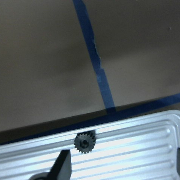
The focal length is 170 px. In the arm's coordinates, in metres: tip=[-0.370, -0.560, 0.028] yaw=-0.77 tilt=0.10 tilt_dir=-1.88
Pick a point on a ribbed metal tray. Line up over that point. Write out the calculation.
Ribbed metal tray: at (146, 150)
Going straight down, the gripper lands at: (119, 137)
Gap right in the picture ≈ 0.030 m
Gap up in the picture ≈ -0.017 m
Picture right, in the arm's axes = (cos(yaw), sin(yaw)) = (cos(-0.77), sin(-0.77)) = (0.718, -0.696)
Picture up, in the arm's axes = (-sin(yaw), cos(yaw)) = (0.696, 0.718)
Move = gap right × picture right + gap up × picture up = 0.030 × (0.718, -0.696) + (-0.017) × (0.696, 0.718) = (0.010, -0.033) m
Goal = tip + move = (-0.370, -0.560) + (0.010, -0.033) = (-0.360, -0.593) m
Distance to move = √(0.010² + (-0.033)²) = 0.034 m
Lined up before moving (within 0.02 m)? 0.034 ≥ 0.02, so no
